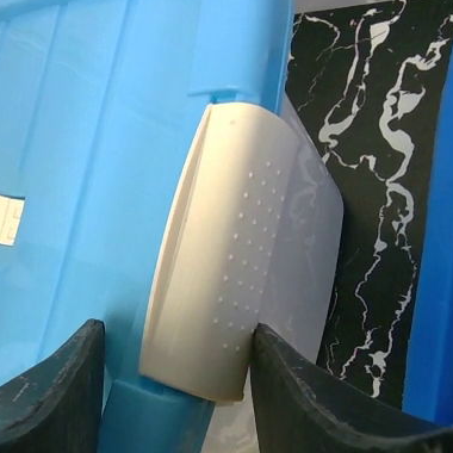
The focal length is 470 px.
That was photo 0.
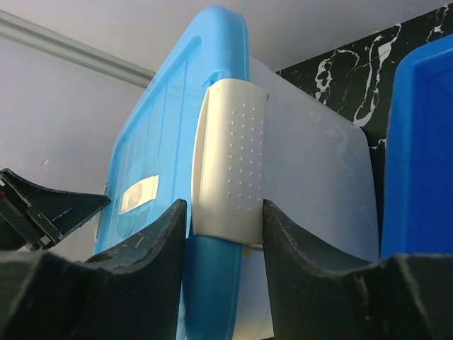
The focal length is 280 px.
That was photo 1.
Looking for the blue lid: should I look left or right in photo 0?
left

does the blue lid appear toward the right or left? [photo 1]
right

